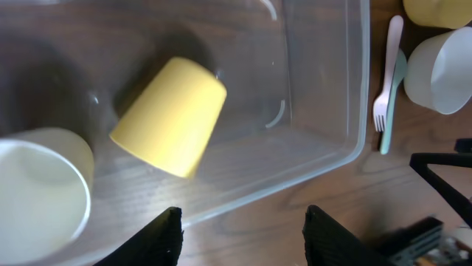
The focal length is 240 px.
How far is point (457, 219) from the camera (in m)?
0.545
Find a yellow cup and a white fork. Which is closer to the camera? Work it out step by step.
Yellow cup: at (163, 130), depth ≈ 17.5 cm
White fork: at (395, 26), depth ≈ 32.9 cm
Depths: 17.5 < 32.9
Closer: yellow cup
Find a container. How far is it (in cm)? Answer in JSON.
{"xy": [85, 49], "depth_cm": 20.3}
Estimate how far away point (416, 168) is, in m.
0.243
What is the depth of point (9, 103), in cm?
19.3
